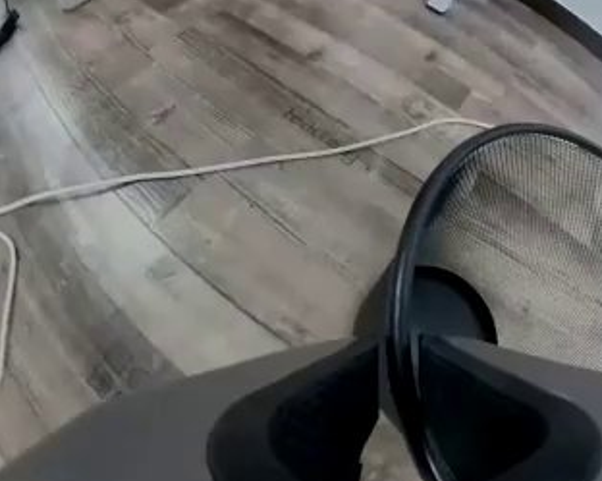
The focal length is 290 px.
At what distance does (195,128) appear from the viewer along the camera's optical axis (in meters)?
0.444

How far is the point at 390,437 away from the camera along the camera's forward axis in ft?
0.998

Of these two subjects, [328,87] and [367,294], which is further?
[328,87]

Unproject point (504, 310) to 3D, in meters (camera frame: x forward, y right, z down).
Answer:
(0.345, 0.279, 0.110)

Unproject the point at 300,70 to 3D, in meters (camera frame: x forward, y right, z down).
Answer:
(0.490, -0.016, -0.308)

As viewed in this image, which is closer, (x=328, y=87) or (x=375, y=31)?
(x=328, y=87)

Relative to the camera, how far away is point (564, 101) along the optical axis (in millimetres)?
501

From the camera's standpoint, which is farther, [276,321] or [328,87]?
[328,87]

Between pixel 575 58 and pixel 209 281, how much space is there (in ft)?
4.120

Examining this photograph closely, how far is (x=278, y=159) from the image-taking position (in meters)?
0.426

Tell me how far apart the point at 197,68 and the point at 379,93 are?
1.106 feet

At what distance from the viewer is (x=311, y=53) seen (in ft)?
1.668

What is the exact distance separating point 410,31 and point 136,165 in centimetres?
63.7

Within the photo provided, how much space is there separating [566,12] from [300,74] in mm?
1123

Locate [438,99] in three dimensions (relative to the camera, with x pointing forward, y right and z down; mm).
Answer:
(477, 257, -276)

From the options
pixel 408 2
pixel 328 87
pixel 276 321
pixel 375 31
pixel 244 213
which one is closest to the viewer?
pixel 276 321

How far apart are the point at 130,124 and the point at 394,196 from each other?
0.436m

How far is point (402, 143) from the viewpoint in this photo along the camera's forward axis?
43.8 cm

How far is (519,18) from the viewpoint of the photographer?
638mm

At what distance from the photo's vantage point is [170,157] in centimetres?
42.7

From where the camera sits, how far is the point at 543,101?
0.494 m

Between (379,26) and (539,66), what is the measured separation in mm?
497

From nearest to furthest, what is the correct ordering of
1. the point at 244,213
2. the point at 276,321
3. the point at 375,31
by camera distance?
1. the point at 276,321
2. the point at 244,213
3. the point at 375,31
